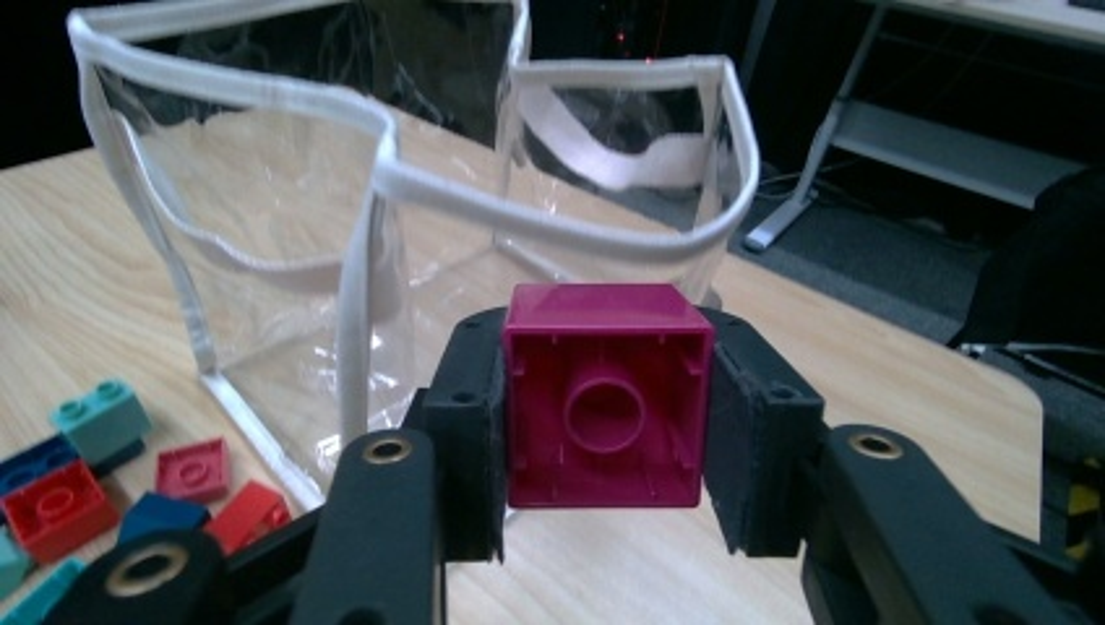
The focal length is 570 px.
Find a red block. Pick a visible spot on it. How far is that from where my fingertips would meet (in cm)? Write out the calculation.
Where the fingertips would meet: pixel (596, 346), depth ≈ 11.2 cm
Red block: pixel (58, 511), depth ≈ 25.6 cm
Ahead = object depth - fingertip depth = 25.6 - 11.2 = 14.4 cm
Right of the fingertips ≈ -23.3 cm
Down from the fingertips ≈ 8.4 cm
Straight-line distance = √(ahead² + right² + down²) = √(14.4² + (-23.3)² + 8.4²) = 28.6 cm
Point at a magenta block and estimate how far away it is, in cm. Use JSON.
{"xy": [608, 345], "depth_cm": 8.3}
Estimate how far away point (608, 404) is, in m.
0.085
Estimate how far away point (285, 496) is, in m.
0.295
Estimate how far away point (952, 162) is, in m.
1.648
